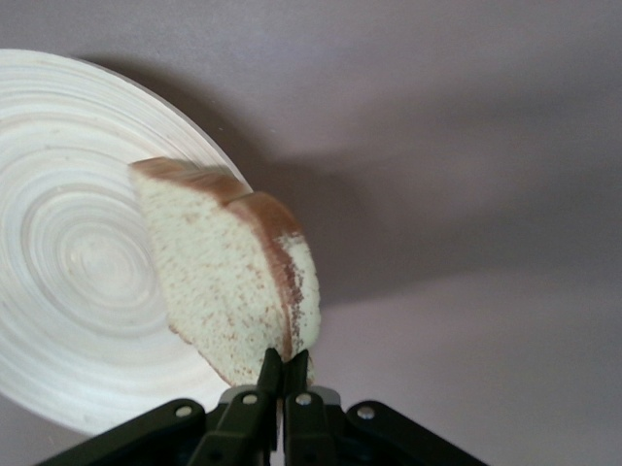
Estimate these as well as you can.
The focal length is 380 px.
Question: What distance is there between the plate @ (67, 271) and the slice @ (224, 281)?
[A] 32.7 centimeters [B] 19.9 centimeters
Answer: B

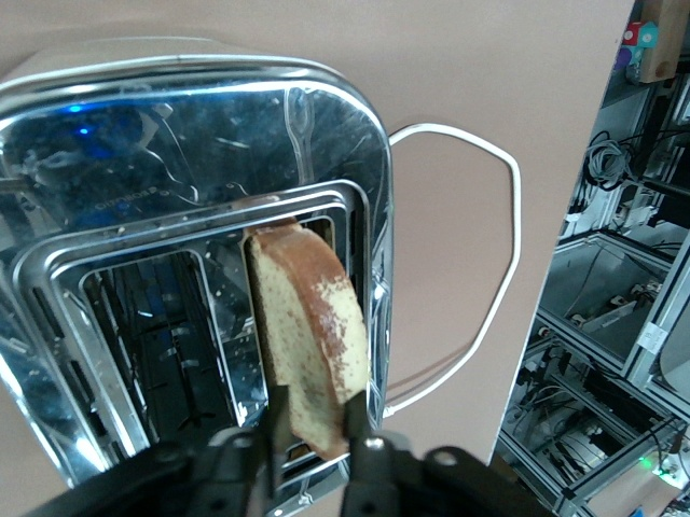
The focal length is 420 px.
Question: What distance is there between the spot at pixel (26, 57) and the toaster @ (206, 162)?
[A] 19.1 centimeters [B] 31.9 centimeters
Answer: A

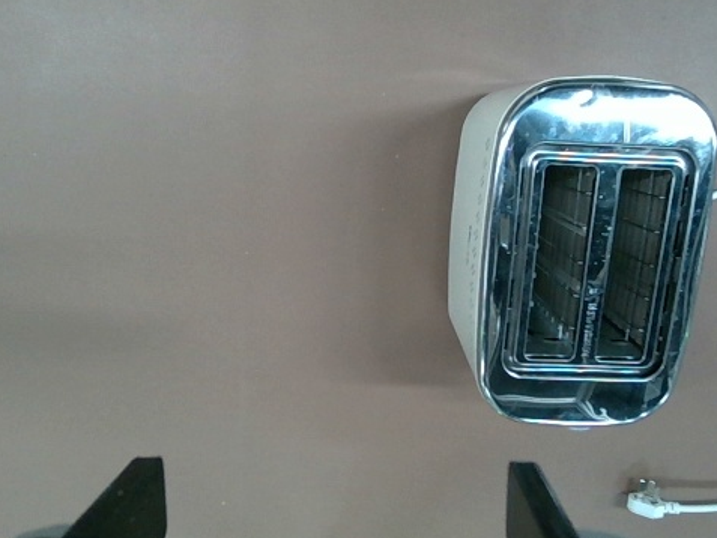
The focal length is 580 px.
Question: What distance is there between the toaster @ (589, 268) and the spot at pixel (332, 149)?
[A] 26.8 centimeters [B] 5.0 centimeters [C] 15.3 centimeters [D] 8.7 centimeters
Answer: A

